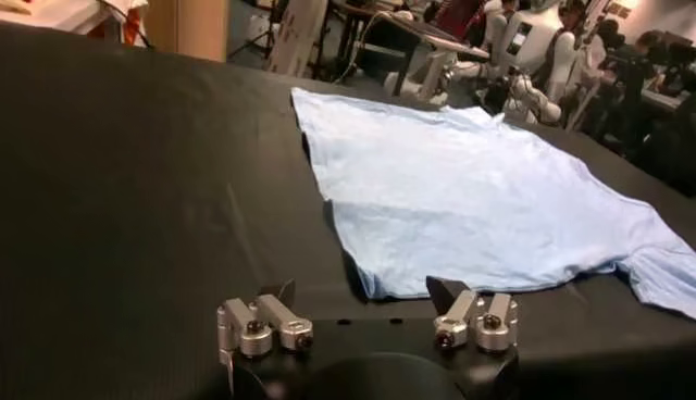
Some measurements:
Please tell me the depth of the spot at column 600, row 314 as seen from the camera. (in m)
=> 0.338 m.
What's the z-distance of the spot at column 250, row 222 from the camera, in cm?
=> 32.2 cm.
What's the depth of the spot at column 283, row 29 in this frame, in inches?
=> 111.7 in.
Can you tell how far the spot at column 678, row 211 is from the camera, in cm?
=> 65.1 cm.
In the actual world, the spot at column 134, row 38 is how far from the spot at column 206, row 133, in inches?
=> 34.8 in.
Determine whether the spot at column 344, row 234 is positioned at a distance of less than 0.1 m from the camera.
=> No.
